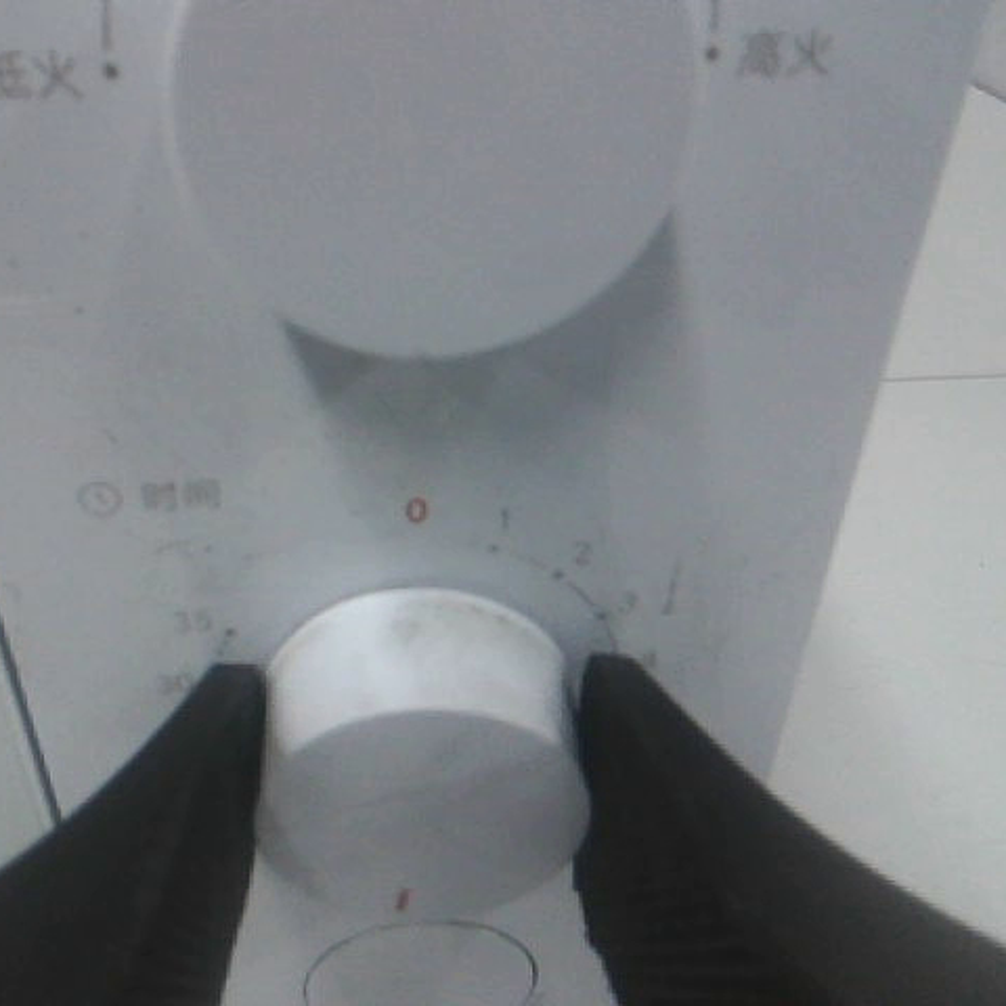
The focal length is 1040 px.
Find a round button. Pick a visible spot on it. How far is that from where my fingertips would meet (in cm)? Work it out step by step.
Where the fingertips would meet: at (410, 733), depth ≈ 12.0 cm
Round button: at (424, 177), depth ≈ 7.4 cm
Forward = object depth - fingertip depth = 7.4 - 12.0 = -4.6 cm
Right of the fingertips ≈ 0.1 cm
Down from the fingertips ≈ -5.1 cm
Total distance = √(forward² + right² + down²) = √((-4.6)² + 0.1² + (-5.1)²) = 6.9 cm
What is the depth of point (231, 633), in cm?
11.3
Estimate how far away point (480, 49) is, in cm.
7.1
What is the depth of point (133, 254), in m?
0.090
